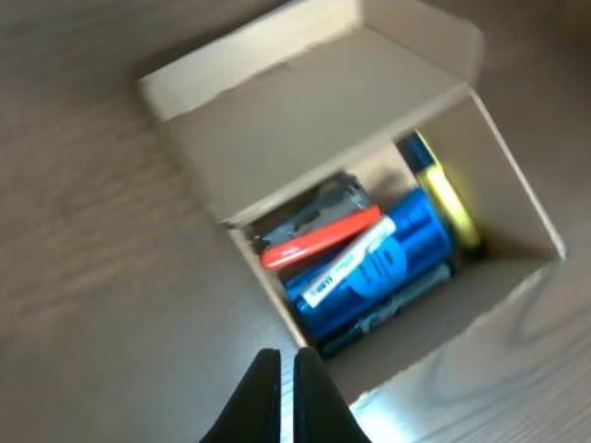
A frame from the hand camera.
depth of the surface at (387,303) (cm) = 35.0
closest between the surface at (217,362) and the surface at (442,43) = surface at (442,43)
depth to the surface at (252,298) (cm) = 35.3
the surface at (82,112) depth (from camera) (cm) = 33.9
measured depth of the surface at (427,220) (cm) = 36.0
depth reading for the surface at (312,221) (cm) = 33.5
